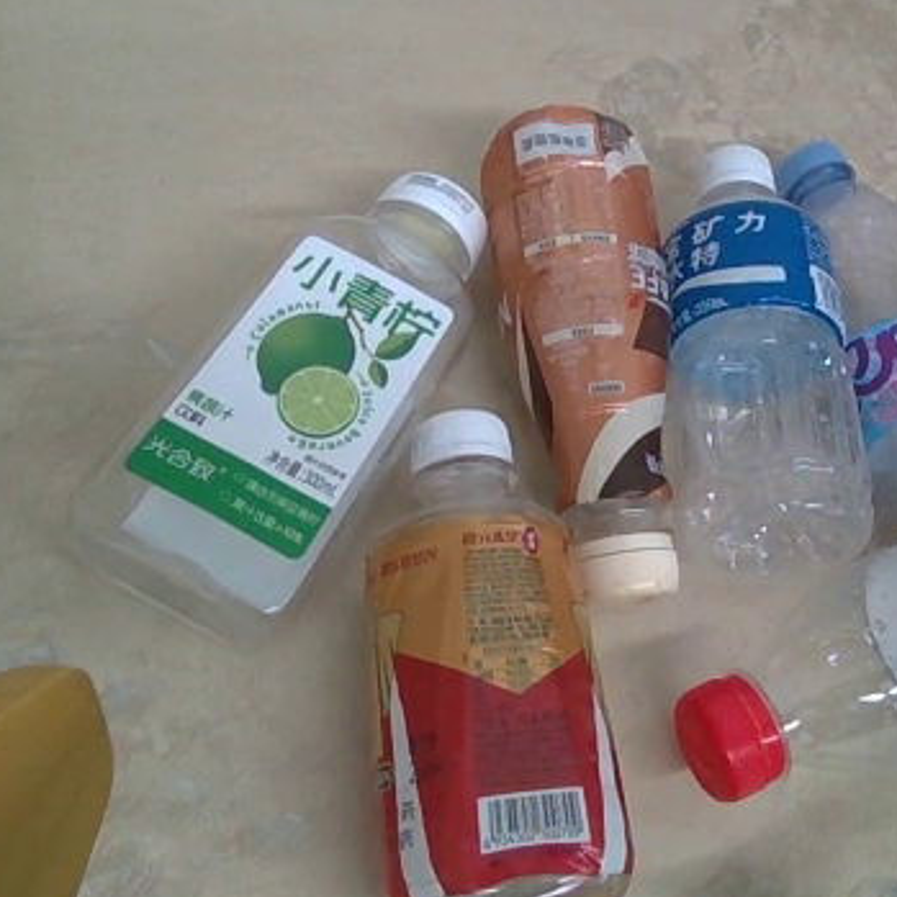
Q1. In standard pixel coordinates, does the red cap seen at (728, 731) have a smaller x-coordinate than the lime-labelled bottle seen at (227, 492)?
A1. no

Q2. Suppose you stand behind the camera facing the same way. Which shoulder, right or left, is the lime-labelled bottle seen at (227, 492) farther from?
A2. right

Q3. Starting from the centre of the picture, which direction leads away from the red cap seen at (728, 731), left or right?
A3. left

